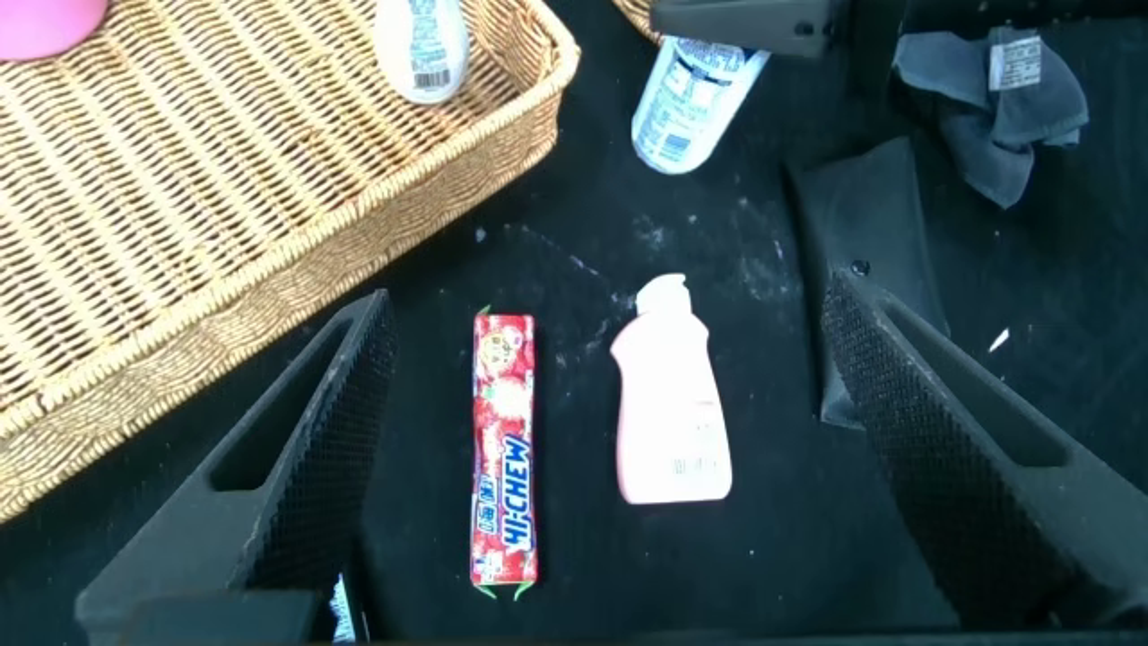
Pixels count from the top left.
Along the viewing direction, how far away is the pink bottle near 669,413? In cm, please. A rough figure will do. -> The camera is 28 cm from the pink bottle near 669,413.
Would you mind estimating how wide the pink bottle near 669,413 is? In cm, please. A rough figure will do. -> Looks like 5 cm.
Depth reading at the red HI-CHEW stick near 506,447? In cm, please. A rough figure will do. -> Estimated at 27 cm.
